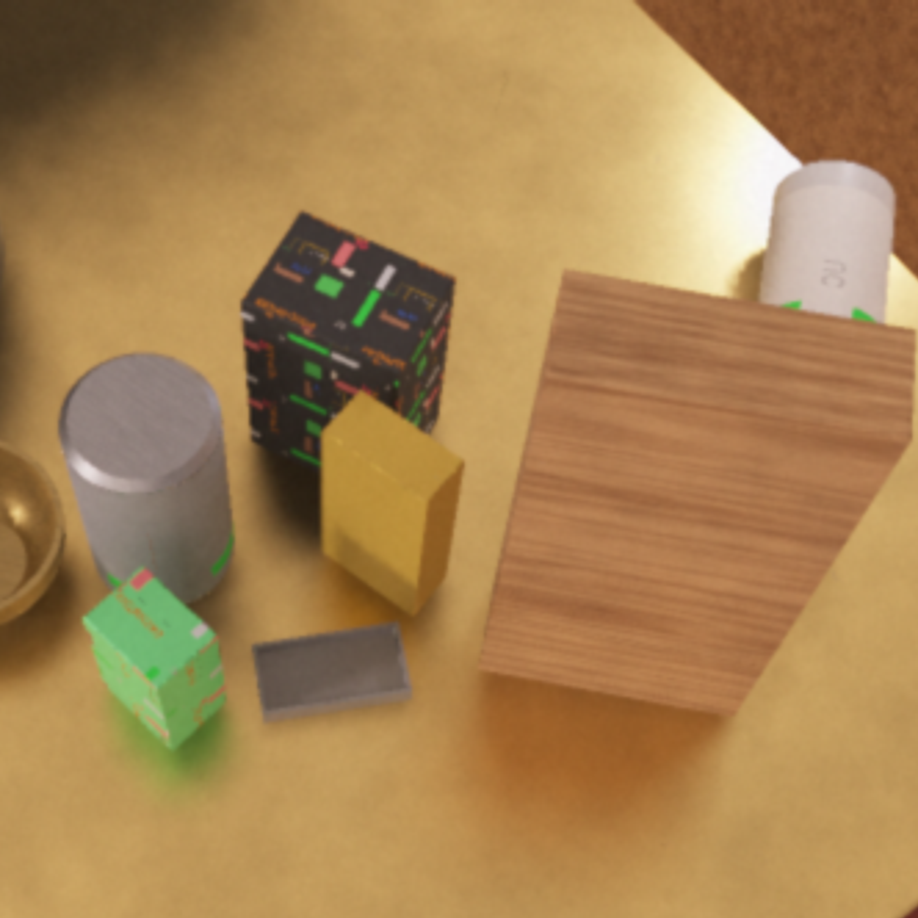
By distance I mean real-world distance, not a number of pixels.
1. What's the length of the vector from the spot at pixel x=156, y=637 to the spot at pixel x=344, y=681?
10.8 cm.
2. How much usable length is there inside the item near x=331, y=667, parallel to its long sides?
6.3 cm.
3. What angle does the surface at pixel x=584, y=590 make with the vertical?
0°.
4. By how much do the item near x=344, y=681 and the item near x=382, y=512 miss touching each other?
0.9 cm.
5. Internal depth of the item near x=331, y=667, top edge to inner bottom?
0.8 cm.
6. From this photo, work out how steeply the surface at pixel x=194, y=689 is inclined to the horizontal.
90°.
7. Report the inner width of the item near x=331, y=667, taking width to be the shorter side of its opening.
3.0 cm.
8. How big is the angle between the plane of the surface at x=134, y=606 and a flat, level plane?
0°.
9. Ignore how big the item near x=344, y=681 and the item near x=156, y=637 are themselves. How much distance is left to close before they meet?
1.5 cm.
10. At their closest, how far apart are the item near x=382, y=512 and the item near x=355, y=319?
1.1 cm.
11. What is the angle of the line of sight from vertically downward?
29°.
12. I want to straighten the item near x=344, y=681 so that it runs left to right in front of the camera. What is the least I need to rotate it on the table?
12°.
